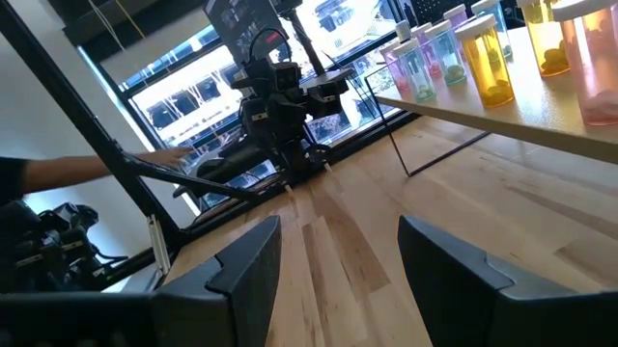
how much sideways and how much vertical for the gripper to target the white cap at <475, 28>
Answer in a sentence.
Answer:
Getting the TCP in line with the white cap at <475, 28> takes 0.100 metres right and 0.074 metres up.
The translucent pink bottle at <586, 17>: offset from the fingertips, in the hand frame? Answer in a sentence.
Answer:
To touch the translucent pink bottle at <586, 17>, the robot must shift its gripper 0.113 metres right, 0.073 metres up and 0.062 metres forward.
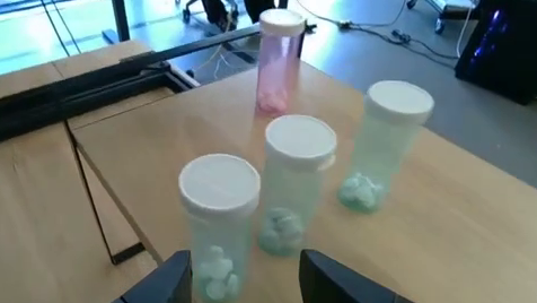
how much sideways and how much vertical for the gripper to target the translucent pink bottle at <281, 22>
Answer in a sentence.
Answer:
Getting the TCP in line with the translucent pink bottle takes 0.026 metres right and 0.078 metres up.
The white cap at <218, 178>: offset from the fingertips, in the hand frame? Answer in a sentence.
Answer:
To touch the white cap at <218, 178>, the robot must shift its gripper 0.010 metres left, 0.021 metres up and 0.019 metres forward.
